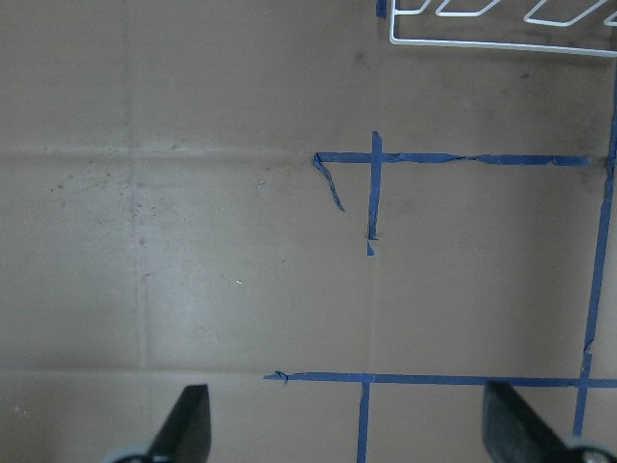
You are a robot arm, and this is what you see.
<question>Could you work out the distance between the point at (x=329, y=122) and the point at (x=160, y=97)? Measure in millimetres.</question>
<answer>172 millimetres</answer>
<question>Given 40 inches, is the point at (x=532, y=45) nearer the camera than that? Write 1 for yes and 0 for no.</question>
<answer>1</answer>
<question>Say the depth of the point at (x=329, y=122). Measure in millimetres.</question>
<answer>454 millimetres</answer>
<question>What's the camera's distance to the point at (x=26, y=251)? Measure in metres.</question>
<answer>0.482 metres</answer>
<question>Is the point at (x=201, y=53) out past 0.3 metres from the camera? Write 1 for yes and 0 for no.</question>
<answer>1</answer>
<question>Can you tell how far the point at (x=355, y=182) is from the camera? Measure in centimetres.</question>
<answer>46.3 centimetres</answer>
